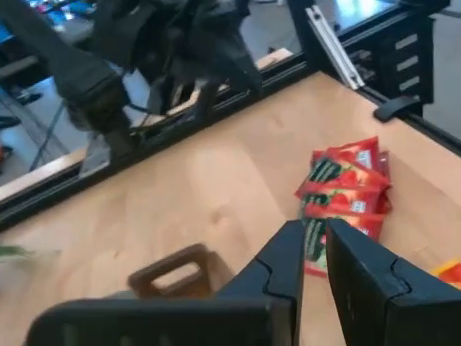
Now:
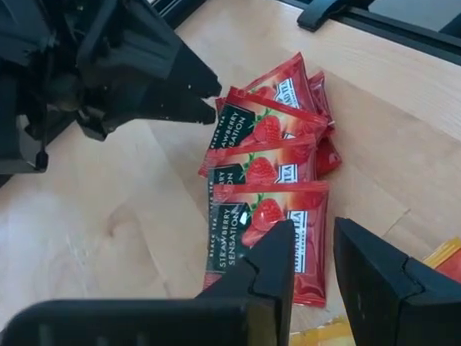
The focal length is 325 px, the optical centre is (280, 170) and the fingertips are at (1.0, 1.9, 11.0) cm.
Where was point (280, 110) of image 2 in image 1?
[359, 168]
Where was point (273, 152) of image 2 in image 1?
[350, 192]
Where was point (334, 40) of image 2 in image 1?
[397, 132]
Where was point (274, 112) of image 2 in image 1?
[354, 168]
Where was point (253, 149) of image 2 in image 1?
[337, 187]
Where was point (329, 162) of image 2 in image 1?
[384, 206]
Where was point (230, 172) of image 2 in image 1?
[318, 198]
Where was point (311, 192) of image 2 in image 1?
[371, 221]
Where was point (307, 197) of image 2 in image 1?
[368, 223]
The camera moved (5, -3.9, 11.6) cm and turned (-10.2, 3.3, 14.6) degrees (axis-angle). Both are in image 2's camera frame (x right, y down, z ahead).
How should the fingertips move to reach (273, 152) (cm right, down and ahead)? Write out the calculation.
Match in image 1: (350, 192)
Lens distortion: small
Corrected for the turn = (350, 192) rotated by (10.2, -3.3, -14.6) degrees = (327, 119)
Shift in x = 327 - 273 = 54 px
Pixels from centre = 327 - 280 = 47 px
Depth = (focal length · move right - pixels from centre · move ahead) / shift = (325 · 5 - 47 · 11.6) / 54 = (1625 - 545.2) / 54 = 1079.8 / 54 = 20.0 cm
Right of the camera = (x - centre x) · depth / focal length = (273 - 280) · 20.0 / 325 = -0.4 cm
Down from the camera = (y - centre y) · depth / focal length = (152 - 170) · 20.0 / 325 = -1.1 cm
Offset = (right, down, depth) - fingertips = (-0.4, -1.1, 20.0) - (1.0, 1.9, 11.0) = (-1.4, -3.0, 9.0) cm
If I closed now, would that point be between the fingertips? no
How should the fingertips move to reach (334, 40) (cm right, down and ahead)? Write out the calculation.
Match in image 1: (397, 132)
Lens distortion: small
Corrected for the turn = (397, 132) rotated by (10.2, -3.3, -14.6) degrees = (360, 46)
Shift in x = 360 - 334 = 26 px
Pixels from centre = 360 - 280 = 80 px
Depth = (focal length · move right - pixels from centre · move ahead) / shift = (325 · 5 - 80 · 11.6) / 26 = (1625 - 928) / 26 = 697 / 26 = 26.8 cm
Right of the camera = (x - centre x) · depth / focal length = (334 - 280) · 26.8 / 325 = 4.5 cm
Down from the camera = (y - centre y) · depth / focal length = (40 - 170) · 26.8 / 325 = -10.7 cm
Offset = (right, down, depth) - fingertips = (4.5, -10.7, 26.8) - (1.0, 1.9, 11.0) = (3.5, -12.6, 15.8) cm
If I closed now, would that point be between the fingertips? no
